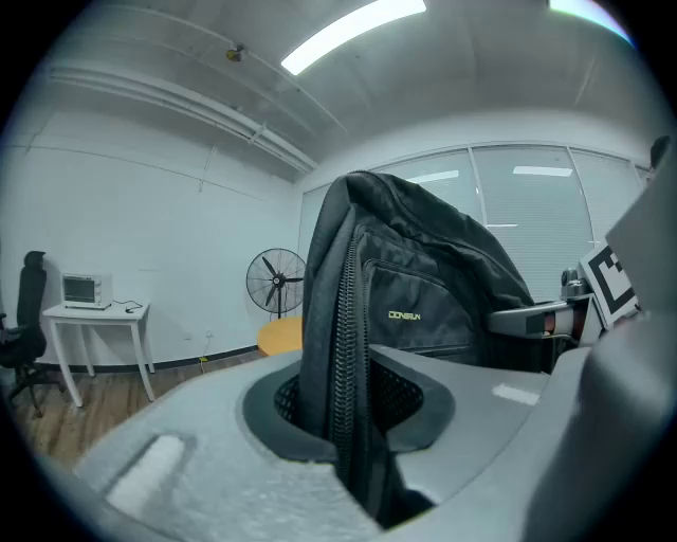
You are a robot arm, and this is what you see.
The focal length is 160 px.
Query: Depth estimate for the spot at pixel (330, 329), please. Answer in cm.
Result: 8.7 cm
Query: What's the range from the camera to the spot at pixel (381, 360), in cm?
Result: 8.3 cm
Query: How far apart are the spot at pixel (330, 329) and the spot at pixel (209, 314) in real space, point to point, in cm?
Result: 212.6 cm
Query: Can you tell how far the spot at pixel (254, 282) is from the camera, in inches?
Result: 68.4 in
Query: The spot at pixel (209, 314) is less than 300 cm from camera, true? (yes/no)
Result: Yes
